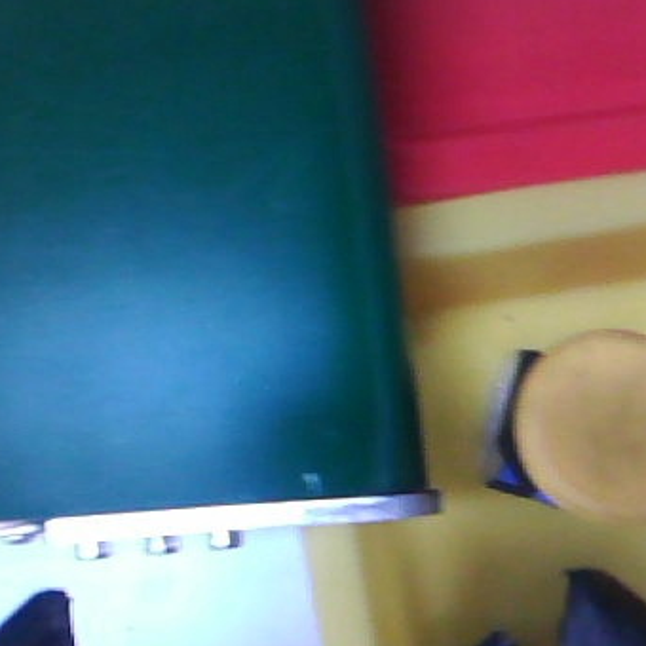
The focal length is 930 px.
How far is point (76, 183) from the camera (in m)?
0.195
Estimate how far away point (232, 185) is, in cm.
19.4
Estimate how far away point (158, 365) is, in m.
0.193
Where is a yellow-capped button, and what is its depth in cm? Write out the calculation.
Pixel: (614, 411)
Edge pixels: (614, 331), (614, 521)
Size in pixels = 521 - 331 = 190 px
True size ≈ 3.7 cm
Distance = focal length · true size / size in pixels = 930 · 3.7 / 190 = 18.1 cm
